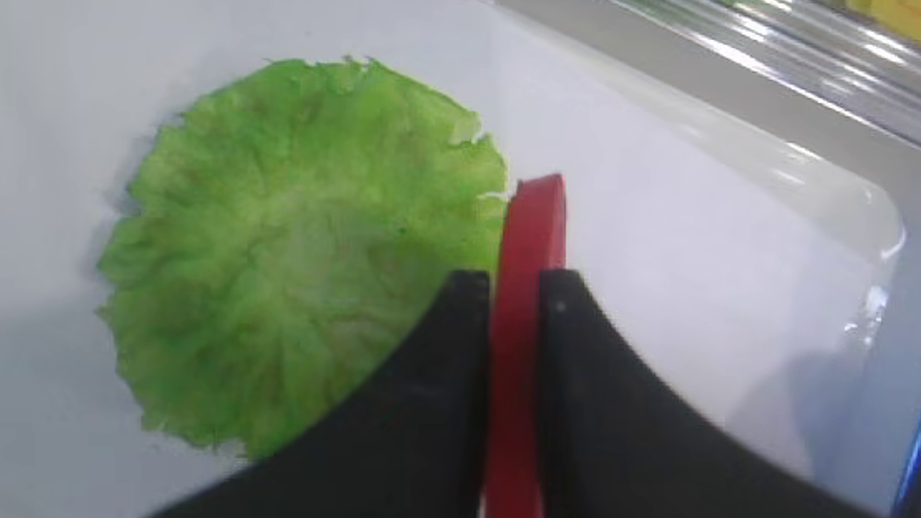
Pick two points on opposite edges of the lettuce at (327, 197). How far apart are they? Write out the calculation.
Physical size ≈ 11.7 cm
Opposite edges: (122, 376), (445, 96)
Size in the image = sqrt((445 - 122)^2 + (376 - 96)^2) = 427 px
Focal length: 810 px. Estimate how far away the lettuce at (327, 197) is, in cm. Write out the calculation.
Depth = focal length * physical size / size in the image = 810 * 11.7 / 427 = 22.2 cm
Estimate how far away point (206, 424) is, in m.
0.221
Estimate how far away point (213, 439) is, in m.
0.221
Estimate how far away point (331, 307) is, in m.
0.232
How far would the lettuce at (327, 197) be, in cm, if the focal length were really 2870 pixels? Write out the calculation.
Depth = focal length * physical size / size in the image = 2870 * 11.7 / 427 = 78.6 cm
